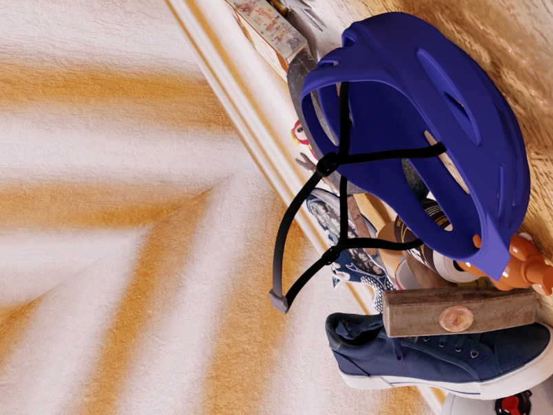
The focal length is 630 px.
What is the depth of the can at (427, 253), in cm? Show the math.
Edges: (423, 201), (474, 281)
Actual size ≈ 10.8 cm
Size in pixels = √((474 - 423)² + (281 - 201)²) = 95 px
Depth = focal length × actual size / size in pixels = 630 × 10.8 / 95 = 71.6 cm
